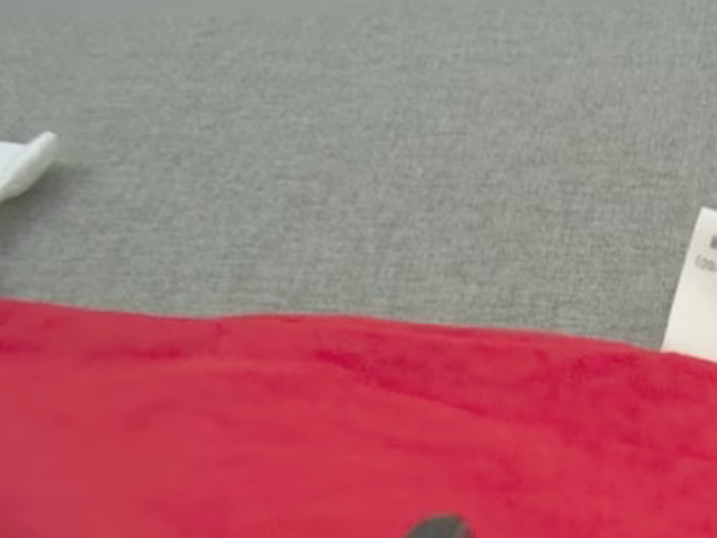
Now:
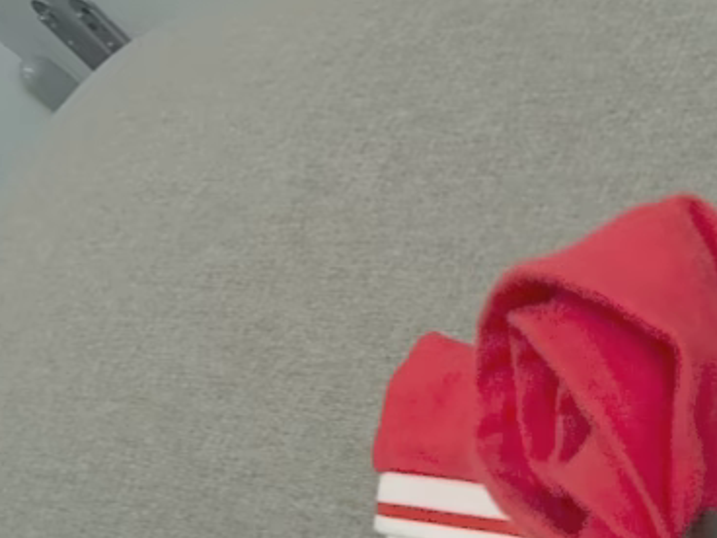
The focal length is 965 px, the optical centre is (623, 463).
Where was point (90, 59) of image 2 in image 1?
out of view
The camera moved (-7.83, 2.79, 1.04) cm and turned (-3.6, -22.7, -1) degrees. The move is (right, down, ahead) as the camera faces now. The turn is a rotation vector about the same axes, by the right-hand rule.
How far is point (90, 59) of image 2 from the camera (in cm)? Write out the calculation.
In image 1: out of view, so can't triangulate
Depth ≈ 104.9 cm
